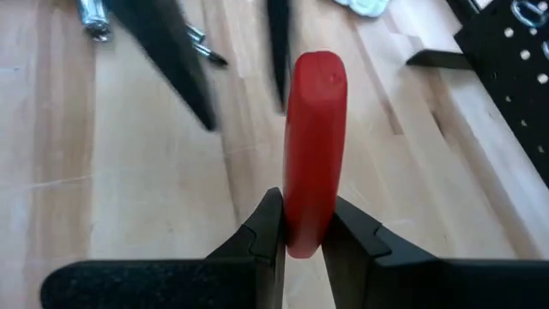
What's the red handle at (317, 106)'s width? 0.6 inches
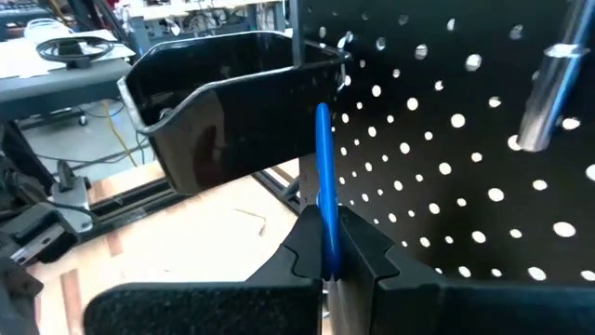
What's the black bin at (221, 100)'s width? 4.2 inches
